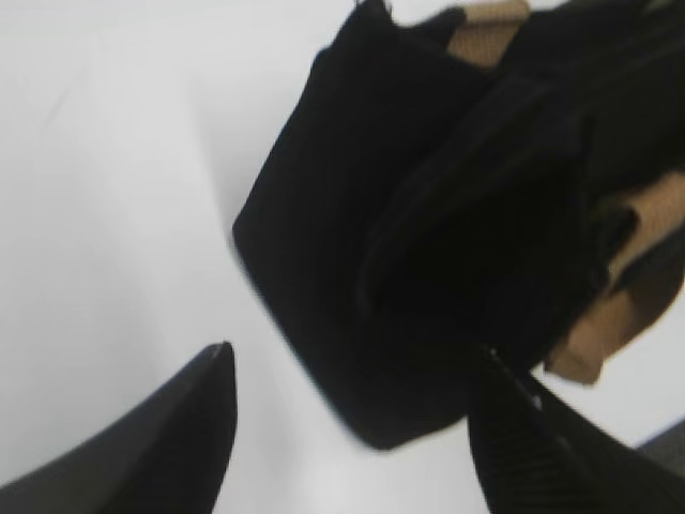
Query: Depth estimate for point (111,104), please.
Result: 281 mm.
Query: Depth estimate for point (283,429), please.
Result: 226 mm.
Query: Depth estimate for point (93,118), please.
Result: 274 mm.
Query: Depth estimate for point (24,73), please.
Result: 278 mm.
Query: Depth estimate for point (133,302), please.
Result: 233 mm.
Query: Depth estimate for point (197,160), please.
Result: 278 mm.
